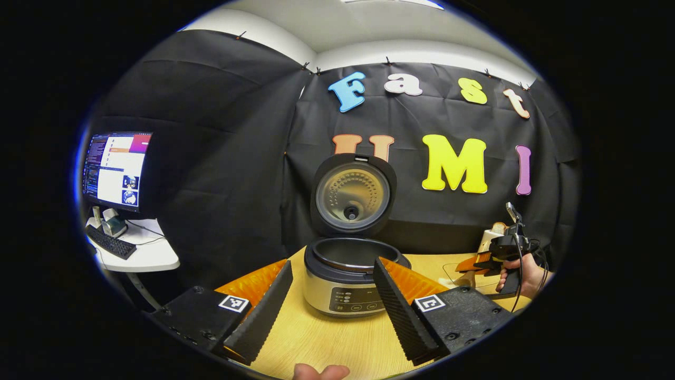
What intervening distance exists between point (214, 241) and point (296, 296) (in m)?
0.554

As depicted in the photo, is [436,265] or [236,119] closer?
[436,265]

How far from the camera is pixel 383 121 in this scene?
30.79 inches

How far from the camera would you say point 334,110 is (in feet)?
2.916

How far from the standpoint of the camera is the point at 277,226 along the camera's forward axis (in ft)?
2.777

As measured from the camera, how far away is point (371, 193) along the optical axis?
42.8 cm

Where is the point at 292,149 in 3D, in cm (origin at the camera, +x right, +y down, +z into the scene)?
(-24.1, -26.4, 87.3)

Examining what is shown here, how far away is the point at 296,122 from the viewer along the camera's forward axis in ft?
2.950

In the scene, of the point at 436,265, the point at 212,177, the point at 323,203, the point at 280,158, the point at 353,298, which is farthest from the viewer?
the point at 280,158

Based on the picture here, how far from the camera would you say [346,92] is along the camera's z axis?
2.809ft

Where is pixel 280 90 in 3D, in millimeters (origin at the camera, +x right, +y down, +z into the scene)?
(-342, -700, 806)

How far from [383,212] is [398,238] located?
14.22 inches

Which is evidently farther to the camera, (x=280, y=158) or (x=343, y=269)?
(x=280, y=158)

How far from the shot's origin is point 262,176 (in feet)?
2.597

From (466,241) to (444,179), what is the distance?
0.369 m

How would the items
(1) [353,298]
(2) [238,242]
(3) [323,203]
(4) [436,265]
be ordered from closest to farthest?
1. (1) [353,298]
2. (3) [323,203]
3. (4) [436,265]
4. (2) [238,242]

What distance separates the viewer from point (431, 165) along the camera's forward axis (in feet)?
2.178

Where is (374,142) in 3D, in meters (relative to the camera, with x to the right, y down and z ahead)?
(0.190, -0.276, 0.790)

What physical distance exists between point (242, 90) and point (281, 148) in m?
0.450

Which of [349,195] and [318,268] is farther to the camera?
[349,195]

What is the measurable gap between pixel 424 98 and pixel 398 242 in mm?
858

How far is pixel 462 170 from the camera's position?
596 mm

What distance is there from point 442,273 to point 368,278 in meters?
0.453
